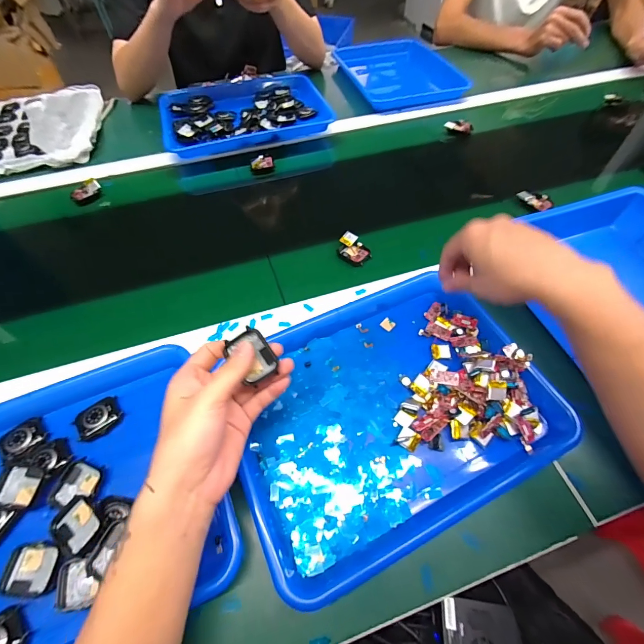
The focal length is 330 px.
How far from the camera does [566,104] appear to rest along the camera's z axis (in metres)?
0.874

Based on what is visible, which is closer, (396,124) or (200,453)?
(200,453)

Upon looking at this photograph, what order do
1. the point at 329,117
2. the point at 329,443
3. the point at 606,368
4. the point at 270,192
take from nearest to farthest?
the point at 606,368
the point at 329,443
the point at 329,117
the point at 270,192

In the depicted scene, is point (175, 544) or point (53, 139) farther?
point (53, 139)

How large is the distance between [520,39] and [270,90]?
0.630 meters

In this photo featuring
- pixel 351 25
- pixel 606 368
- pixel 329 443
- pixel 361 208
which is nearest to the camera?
pixel 606 368

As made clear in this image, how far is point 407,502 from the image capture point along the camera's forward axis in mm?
322

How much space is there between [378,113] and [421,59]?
0.268 m

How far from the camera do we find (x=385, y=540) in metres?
0.306

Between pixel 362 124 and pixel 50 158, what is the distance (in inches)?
23.57

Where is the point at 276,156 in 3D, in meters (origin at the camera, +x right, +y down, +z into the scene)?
(-0.092, -0.333, 0.672)

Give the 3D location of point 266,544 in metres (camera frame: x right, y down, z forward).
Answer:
(-0.048, 0.192, 0.288)

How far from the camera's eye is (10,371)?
2.693ft

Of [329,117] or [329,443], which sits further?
[329,117]

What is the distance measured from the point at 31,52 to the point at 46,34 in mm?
101

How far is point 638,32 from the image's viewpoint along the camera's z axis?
2.617 ft

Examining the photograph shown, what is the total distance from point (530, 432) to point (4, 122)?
1.063 m

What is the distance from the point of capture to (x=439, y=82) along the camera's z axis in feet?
2.505

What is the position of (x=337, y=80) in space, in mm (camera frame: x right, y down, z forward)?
(39, -615, 852)

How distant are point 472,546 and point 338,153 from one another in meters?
0.711

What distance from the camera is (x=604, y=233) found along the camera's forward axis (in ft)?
1.679

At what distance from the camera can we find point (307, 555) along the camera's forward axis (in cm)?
29.7

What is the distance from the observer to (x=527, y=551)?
12.03 inches
